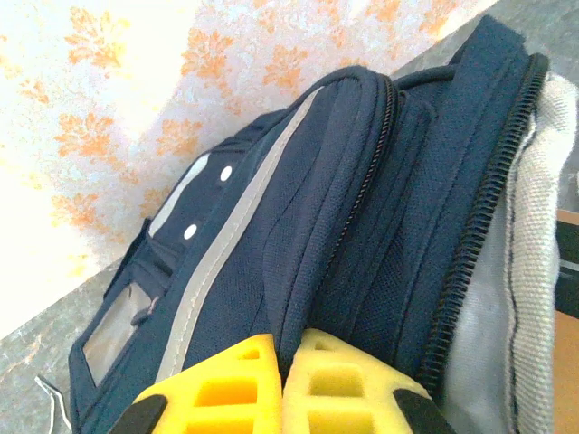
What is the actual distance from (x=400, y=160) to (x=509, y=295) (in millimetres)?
44

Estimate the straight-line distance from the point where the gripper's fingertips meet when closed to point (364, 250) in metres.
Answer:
0.03

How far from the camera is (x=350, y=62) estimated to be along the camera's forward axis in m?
0.44

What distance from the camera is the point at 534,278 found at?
0.07 m

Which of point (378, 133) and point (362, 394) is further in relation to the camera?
point (378, 133)

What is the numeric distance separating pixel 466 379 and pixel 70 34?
34.7 centimetres

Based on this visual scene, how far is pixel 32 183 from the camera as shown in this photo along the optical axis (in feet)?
1.15

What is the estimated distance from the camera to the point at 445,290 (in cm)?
8.3

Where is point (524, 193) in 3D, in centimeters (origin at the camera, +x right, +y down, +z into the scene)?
(5.5, -0.6, 8.1)

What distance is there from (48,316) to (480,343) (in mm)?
531

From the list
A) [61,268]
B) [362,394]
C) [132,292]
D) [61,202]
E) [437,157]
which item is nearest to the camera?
[362,394]

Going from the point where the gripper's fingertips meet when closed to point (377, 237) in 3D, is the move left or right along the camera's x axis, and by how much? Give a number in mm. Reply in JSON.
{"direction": "right", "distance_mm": 24}

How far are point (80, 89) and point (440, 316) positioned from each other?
0.35 metres

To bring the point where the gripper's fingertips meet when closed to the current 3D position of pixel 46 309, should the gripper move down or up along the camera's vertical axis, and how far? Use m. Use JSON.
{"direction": "down", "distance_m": 0.087}

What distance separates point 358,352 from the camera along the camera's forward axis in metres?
0.08

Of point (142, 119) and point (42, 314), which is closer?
point (142, 119)

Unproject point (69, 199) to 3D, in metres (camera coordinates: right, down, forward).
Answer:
(-0.234, -0.020, 0.382)

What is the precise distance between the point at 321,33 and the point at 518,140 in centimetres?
36.2

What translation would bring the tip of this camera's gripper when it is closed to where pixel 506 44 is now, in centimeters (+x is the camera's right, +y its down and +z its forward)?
(6.1, -8.3, 0.5)

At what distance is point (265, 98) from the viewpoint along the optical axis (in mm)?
418

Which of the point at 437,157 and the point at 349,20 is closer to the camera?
the point at 437,157

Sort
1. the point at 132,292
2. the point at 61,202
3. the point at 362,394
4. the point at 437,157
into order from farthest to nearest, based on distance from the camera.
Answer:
the point at 61,202 → the point at 132,292 → the point at 437,157 → the point at 362,394

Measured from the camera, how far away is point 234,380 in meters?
0.07

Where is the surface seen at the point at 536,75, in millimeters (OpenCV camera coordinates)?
(65, -37, 91)

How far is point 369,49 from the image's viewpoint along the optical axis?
44.3 cm

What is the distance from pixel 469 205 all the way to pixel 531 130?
0.079 ft

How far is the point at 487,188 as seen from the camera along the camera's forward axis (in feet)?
0.28
